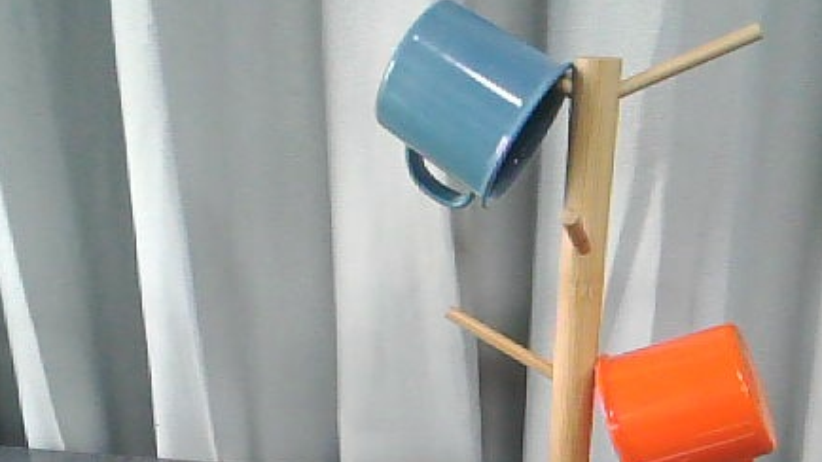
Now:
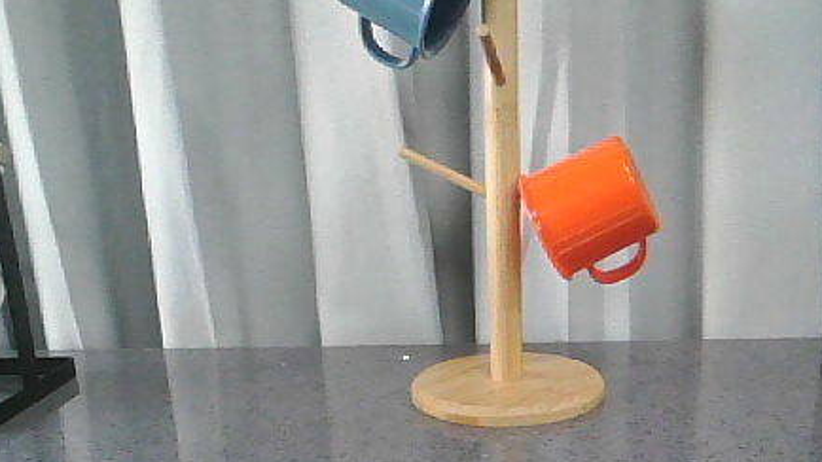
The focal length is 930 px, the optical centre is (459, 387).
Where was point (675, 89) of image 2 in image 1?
[793, 215]
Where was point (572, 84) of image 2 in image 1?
[667, 206]
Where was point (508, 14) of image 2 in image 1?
[602, 173]
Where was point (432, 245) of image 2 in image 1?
[479, 368]
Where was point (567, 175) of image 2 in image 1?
[659, 370]
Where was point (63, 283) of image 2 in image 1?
[43, 379]
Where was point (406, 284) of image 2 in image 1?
[444, 415]
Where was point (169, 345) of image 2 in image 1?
[164, 455]
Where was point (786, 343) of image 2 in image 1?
out of view
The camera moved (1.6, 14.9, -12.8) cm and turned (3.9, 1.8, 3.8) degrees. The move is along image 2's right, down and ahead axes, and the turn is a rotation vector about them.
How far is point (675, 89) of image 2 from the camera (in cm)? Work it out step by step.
Same point in image 1: (793, 215)
Lens distortion: small
With the camera's turn undone = (793, 215) rotated by (-3.9, -1.8, -3.8) degrees = (747, 261)
Shift in y = 261 - 89 = 172 px
Pixels from centre = 261 - 387 = -126 px
Depth = (focal length × move down - pixels from centre × move ahead) / shift = (930 × 14.9 - (-126) × (-12.8)) / 172 = (13857 - 1612.8) / 172 = 12244.2 / 172 = 71.2 cm
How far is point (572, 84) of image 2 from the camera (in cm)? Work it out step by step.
Same point in image 1: (667, 206)
Lens distortion: small
With the camera's turn undone = (667, 206) rotated by (-3.9, -1.8, -3.8) degrees = (624, 260)
Shift in y = 260 - 84 = 176 px
Pixels from centre = 260 - 387 = -127 px
Depth = (focal length × move down - pixels from centre × move ahead) / shift = (930 × 14.9 - (-127) × (-12.8)) / 176 = (13857 - 1625.6) / 176 = 12231.4 / 176 = 69.5 cm
